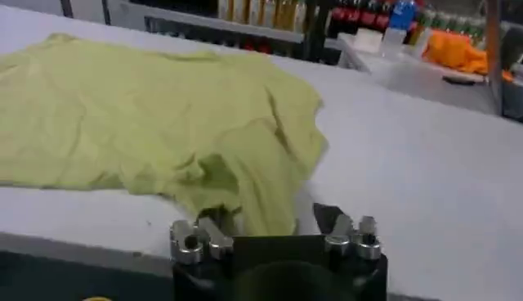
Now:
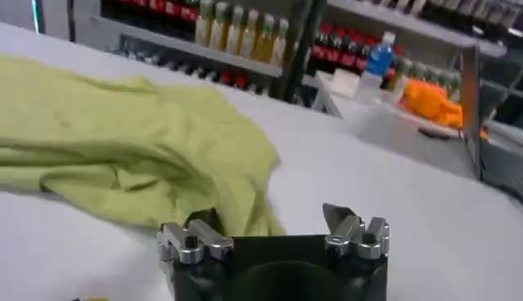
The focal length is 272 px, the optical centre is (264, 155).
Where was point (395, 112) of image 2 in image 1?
[420, 64]
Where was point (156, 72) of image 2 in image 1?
[205, 47]
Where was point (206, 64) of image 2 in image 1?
[229, 37]
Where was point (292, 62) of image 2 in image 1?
[313, 27]
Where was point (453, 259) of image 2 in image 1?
[474, 168]
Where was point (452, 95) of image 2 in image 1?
[477, 42]
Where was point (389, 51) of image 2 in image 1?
[412, 4]
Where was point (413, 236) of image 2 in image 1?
[441, 155]
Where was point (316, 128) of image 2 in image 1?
[349, 82]
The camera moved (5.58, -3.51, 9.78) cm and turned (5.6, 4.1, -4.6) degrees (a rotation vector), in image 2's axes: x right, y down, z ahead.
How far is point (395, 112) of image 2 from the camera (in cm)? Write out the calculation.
Same point in image 1: (420, 64)
Lens distortion: small
Without the rotation = (420, 64) rotated by (-5.6, -4.1, 4.6) degrees = (397, 107)
Disparity in y = 107 - 112 = -5 px, too small to triangulate
Estimated depth ≈ 86.5 cm
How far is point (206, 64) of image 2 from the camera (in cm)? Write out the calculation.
Same point in image 1: (229, 37)
Lens distortion: small
Without the rotation = (229, 37) rotated by (-5.6, -4.1, 4.6) degrees = (219, 63)
Disparity in x = 219 - 206 = 13 px
Pixels from centre = 219 - 264 = -45 px
Depth = (focal length × move right - pixels from centre × move ahead) / disparity = (272 × 5.58 - (-45) × 9.78) / 13 = (1517.76 - (-440.1)) / 13 = 1957.86 / 13 = 150.6 cm
